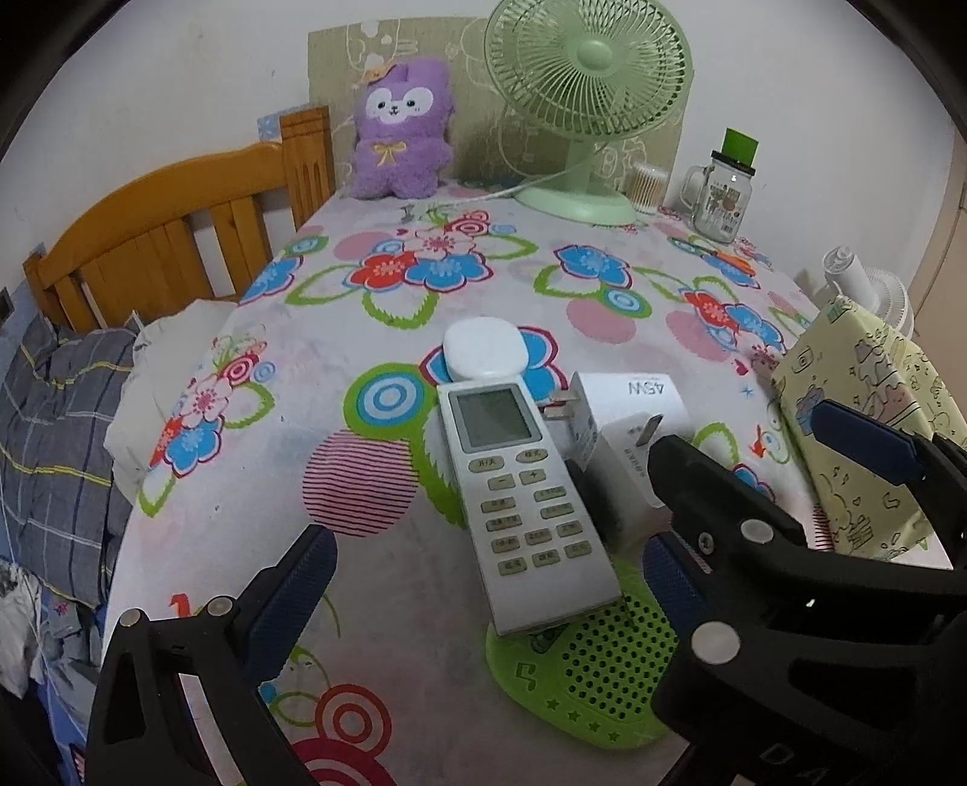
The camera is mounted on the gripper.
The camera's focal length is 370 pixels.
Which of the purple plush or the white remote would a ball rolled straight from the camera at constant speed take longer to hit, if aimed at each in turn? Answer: the purple plush
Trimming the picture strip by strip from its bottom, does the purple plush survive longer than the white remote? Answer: yes
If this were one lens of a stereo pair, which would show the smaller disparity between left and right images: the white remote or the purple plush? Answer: the purple plush
